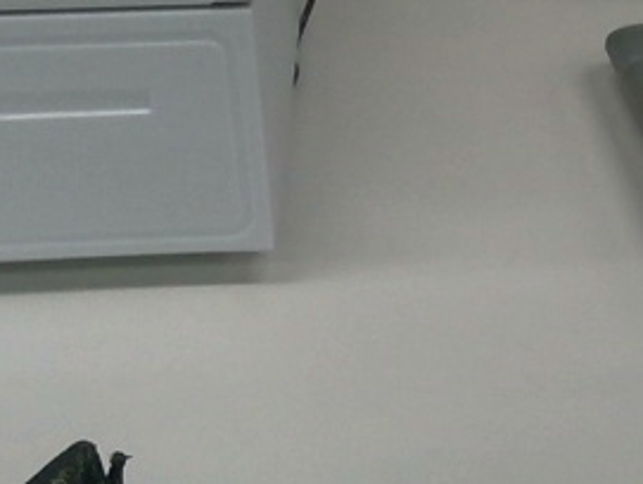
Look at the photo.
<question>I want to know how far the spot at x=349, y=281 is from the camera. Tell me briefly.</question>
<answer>Around 331 mm.</answer>
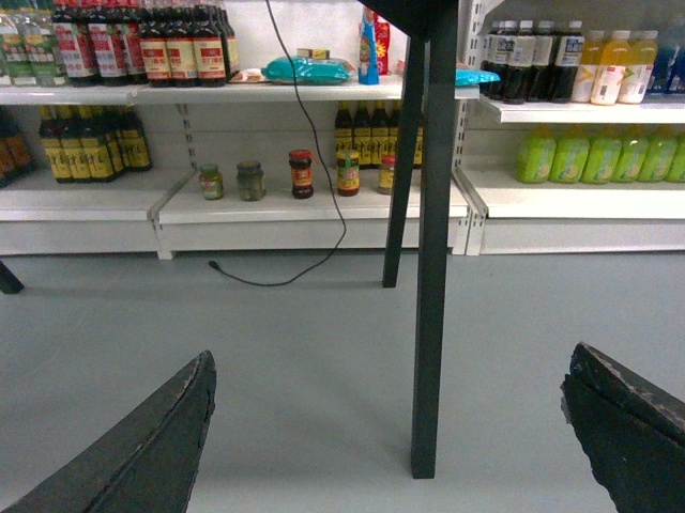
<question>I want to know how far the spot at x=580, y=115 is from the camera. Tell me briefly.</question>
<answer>Around 1165 mm.</answer>
